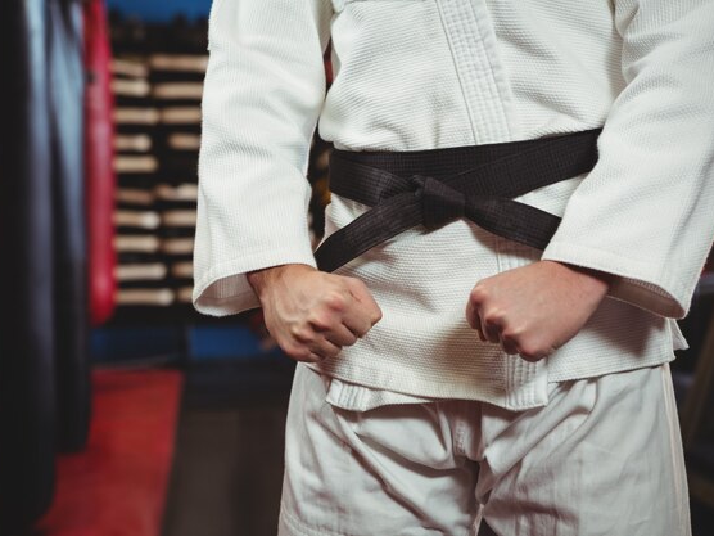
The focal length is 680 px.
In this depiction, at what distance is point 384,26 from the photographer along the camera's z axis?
0.69 m

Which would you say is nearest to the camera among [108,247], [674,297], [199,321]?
[674,297]

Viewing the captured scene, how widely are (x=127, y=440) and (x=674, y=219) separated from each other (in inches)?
97.2

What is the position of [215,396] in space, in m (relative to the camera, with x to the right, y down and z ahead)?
(-0.72, 0.65, 3.47)

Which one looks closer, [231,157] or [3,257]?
[231,157]

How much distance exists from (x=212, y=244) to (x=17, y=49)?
148 cm

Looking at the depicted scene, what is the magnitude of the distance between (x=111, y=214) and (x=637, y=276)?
277 cm

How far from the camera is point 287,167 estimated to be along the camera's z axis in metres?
0.73

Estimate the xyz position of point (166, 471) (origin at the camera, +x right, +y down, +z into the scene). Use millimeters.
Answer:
(-672, 715, 2417)

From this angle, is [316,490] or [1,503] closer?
[316,490]

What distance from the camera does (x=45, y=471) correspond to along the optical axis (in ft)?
6.03

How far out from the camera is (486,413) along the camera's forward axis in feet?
2.24

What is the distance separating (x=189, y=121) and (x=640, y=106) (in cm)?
327

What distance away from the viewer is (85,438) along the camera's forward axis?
2.52 meters

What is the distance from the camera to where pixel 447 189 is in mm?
664

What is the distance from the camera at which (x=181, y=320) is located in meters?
3.68

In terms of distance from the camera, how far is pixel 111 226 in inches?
119

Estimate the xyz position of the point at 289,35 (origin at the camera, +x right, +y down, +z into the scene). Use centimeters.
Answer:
(-7, -25, 74)

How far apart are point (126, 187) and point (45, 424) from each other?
79.1 inches

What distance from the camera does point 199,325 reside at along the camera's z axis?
397cm

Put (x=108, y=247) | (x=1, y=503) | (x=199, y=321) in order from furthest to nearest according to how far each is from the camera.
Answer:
(x=199, y=321)
(x=108, y=247)
(x=1, y=503)

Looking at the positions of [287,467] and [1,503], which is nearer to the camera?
[287,467]

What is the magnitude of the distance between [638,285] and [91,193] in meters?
2.70
